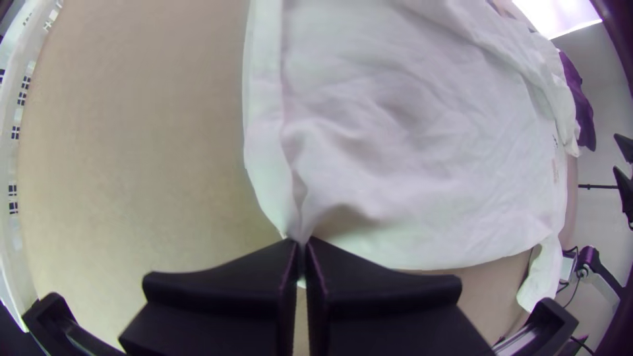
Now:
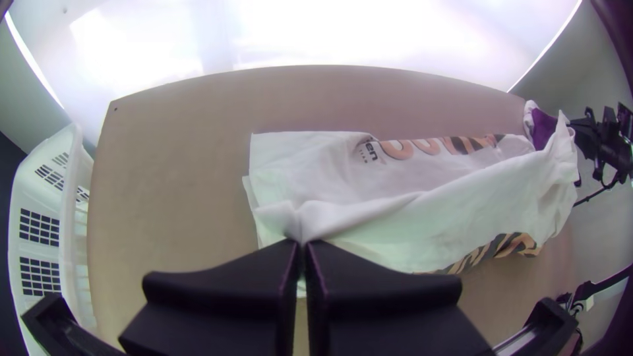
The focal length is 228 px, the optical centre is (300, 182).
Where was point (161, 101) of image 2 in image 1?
out of view
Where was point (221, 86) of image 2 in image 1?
out of view
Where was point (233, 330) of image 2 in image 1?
on the gripper
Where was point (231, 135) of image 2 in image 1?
out of view
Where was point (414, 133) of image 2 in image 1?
out of view
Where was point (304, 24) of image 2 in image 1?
out of view
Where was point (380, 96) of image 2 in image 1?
out of view
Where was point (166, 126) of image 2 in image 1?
out of view
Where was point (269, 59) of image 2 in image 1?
out of view
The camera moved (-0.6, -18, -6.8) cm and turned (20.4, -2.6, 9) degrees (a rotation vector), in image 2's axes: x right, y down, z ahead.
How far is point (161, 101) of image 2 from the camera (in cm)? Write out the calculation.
Same point in image 1: out of view, so can't triangulate
Depth by eye: about 29.9 cm
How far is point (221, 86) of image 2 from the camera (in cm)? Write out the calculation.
Same point in image 1: out of view, so can't triangulate
Depth by eye: about 31.8 cm
